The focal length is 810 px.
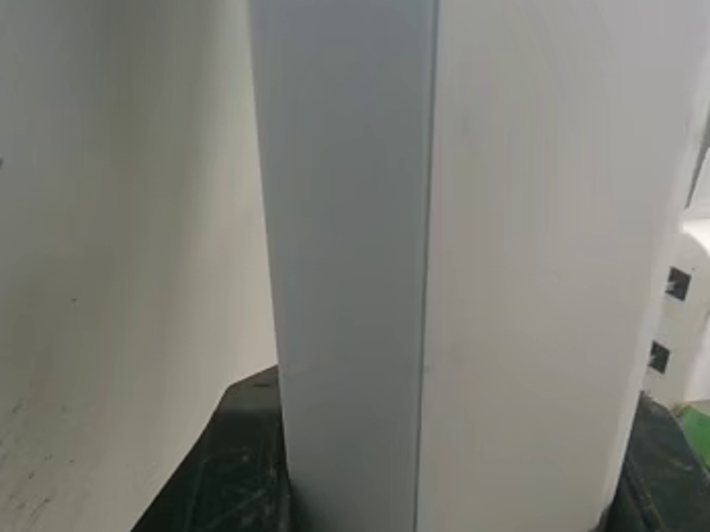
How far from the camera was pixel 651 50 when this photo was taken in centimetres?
5.4

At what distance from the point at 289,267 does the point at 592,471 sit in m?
0.03

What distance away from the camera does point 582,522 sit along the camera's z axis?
66 mm

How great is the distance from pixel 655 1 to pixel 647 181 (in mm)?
12

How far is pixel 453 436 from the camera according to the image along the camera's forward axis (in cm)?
6.2

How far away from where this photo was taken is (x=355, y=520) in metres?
0.07

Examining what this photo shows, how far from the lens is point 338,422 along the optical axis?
6.3 cm

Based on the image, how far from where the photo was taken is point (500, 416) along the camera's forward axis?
0.200 feet

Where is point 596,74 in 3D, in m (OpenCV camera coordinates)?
(0.016, -0.013, 0.054)

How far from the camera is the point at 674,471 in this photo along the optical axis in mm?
68

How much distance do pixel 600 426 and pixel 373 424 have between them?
0.02 metres

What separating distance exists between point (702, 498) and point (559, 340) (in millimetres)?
20

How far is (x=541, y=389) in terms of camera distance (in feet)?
0.20

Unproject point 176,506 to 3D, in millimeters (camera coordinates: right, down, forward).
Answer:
(-15, 20, 66)

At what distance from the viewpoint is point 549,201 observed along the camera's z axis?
0.06m

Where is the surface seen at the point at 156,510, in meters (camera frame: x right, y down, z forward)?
(-0.017, 0.020, 0.066)
